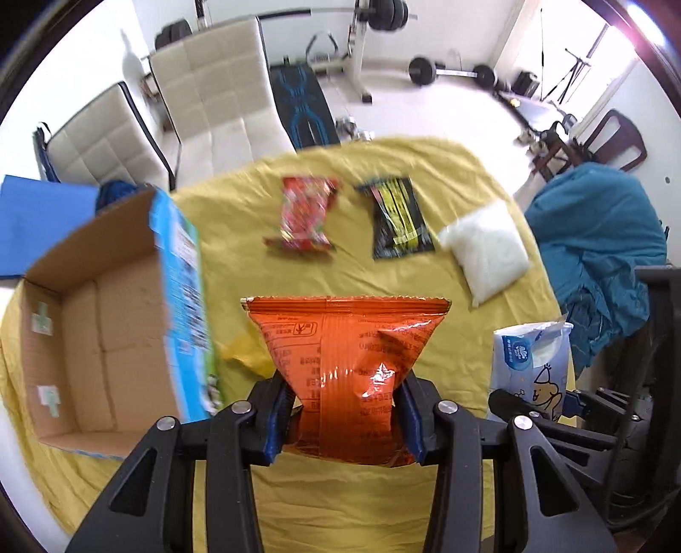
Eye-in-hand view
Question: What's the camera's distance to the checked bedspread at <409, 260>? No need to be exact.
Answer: Not in view.

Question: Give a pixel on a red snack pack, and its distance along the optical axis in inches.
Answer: <307, 215>, 12 inches

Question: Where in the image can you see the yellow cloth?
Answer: <341, 502>

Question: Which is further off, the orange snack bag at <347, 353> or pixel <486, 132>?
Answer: Pixel <486, 132>.

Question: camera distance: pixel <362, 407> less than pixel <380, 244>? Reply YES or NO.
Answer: YES.

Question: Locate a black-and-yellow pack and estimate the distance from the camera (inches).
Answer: <398, 219>, 13 inches

